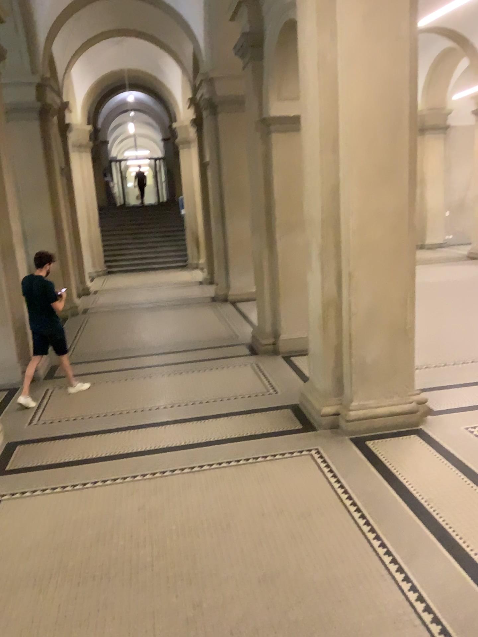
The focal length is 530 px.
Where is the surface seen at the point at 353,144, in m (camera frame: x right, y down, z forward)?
(0.96, -1.46, 4.47)

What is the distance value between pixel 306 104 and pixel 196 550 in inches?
147

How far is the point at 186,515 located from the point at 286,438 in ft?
4.64

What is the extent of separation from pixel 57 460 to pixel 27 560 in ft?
4.32

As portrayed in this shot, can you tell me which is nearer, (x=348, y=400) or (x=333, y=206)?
(x=333, y=206)

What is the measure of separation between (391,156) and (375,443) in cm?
251

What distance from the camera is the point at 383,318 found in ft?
16.0

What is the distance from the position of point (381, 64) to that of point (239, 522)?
12.3 feet

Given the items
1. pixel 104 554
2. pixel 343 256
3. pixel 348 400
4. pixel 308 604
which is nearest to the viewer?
pixel 308 604

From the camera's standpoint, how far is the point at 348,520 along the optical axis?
11.9 ft

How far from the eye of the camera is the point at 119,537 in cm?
361

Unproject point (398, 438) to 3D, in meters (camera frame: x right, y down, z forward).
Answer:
(1.44, 1.10, 4.79)

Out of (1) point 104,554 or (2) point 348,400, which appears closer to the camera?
(1) point 104,554

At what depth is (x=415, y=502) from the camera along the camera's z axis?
379 cm

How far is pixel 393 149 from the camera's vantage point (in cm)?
453

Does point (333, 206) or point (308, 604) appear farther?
point (333, 206)

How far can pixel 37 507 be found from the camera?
403 cm

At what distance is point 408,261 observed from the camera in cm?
477

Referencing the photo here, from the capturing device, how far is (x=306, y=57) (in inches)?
183

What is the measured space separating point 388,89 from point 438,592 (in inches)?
147

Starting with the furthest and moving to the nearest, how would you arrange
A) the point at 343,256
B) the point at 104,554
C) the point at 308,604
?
the point at 343,256 → the point at 104,554 → the point at 308,604

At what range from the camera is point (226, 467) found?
4438 millimetres

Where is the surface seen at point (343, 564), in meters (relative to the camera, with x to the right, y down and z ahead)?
(0.63, 1.51, 3.21)
